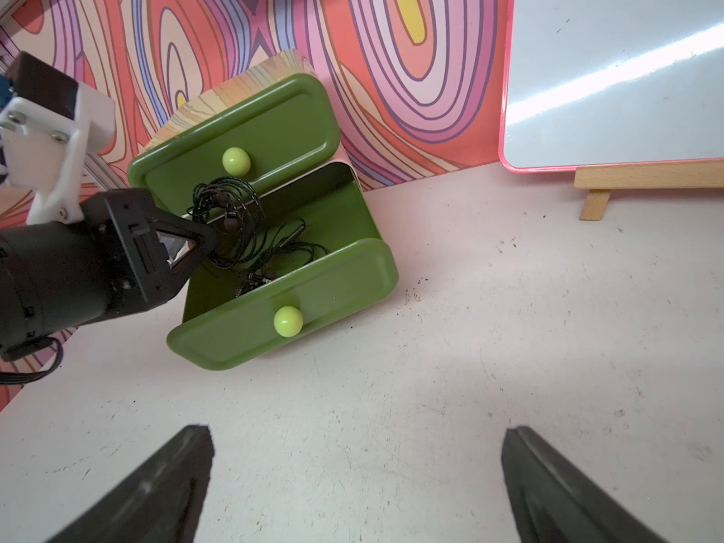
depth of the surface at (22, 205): 59 cm
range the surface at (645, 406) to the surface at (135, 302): 35 cm
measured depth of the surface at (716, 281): 25 cm
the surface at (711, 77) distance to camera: 25 cm
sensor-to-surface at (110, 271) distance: 20 cm
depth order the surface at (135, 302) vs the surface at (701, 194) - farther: the surface at (701, 194)
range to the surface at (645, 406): 21 cm
